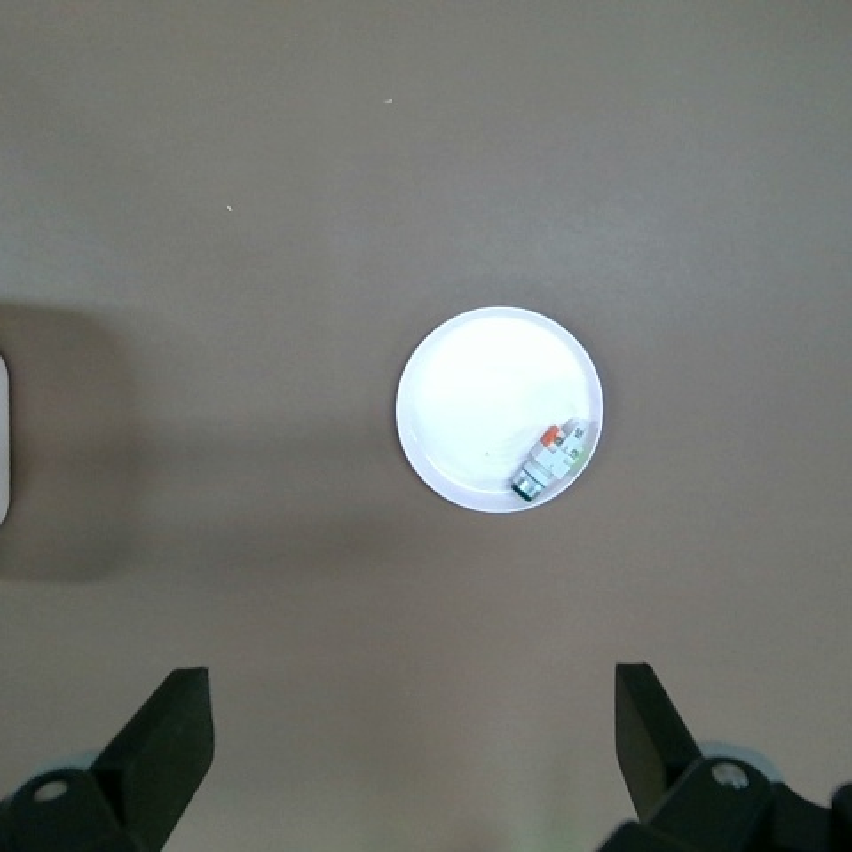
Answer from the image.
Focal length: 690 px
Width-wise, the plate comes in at 0.185 meters.
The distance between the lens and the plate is 0.620 meters.
